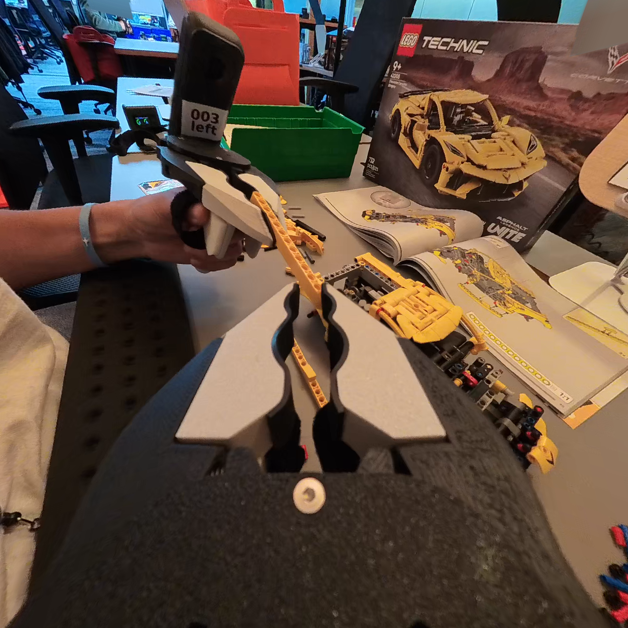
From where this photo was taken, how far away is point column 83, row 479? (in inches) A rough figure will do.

7 in

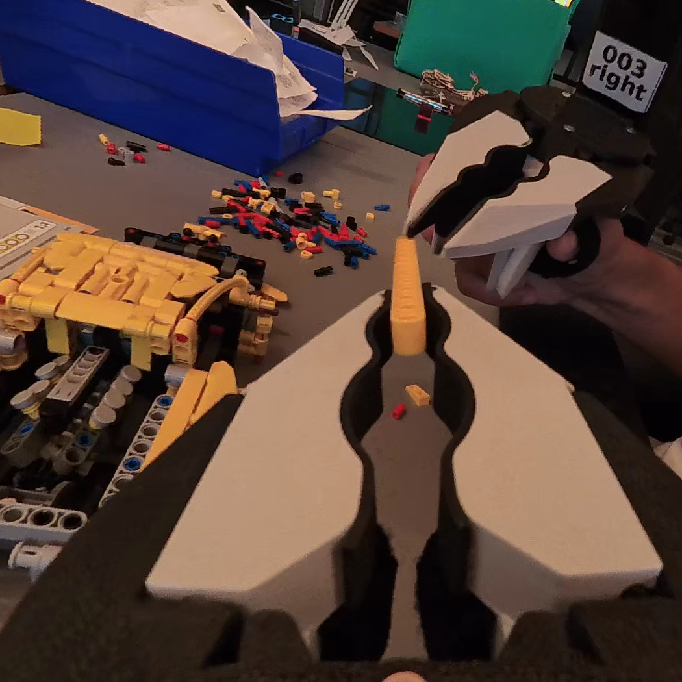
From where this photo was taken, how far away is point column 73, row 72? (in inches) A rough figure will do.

21 in

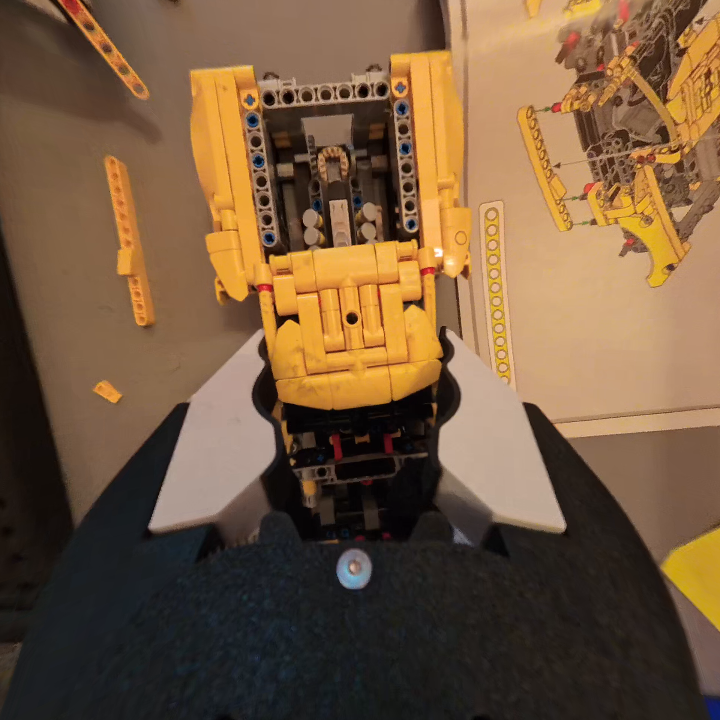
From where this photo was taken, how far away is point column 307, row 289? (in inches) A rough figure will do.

5 in

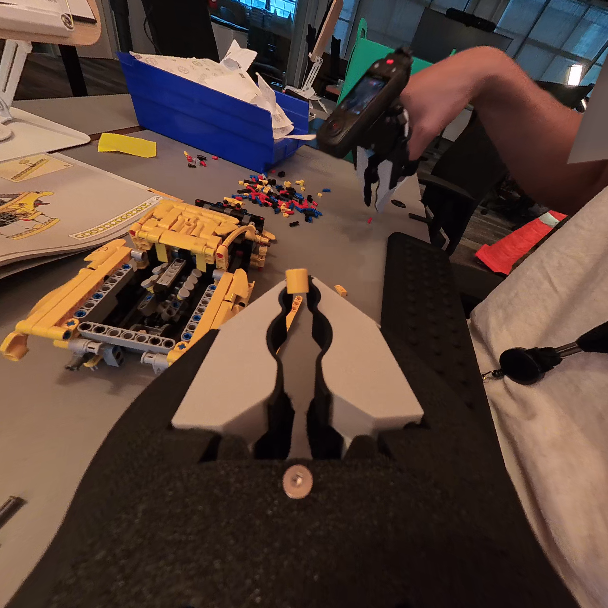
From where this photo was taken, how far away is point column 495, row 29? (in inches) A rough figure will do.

182 in

